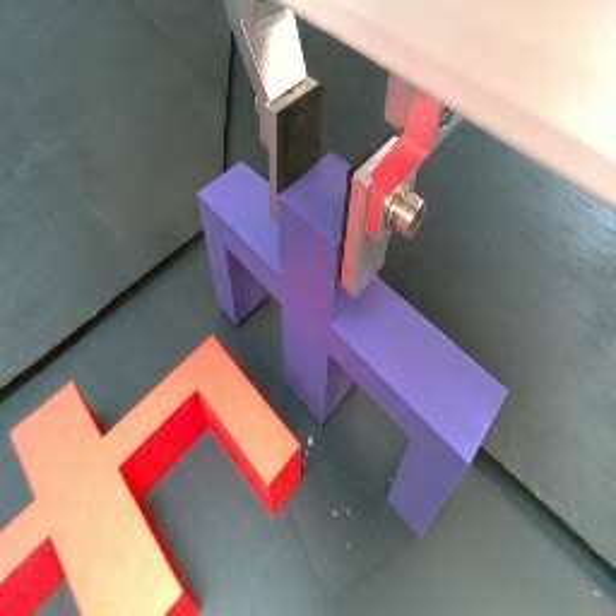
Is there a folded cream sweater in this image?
No.
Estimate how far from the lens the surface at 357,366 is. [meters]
0.153
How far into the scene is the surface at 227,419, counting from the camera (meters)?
0.177
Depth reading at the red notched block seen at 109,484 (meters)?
0.162
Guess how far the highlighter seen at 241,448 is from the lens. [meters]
Can't see any highlighter.
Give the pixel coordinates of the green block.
Not in this picture.
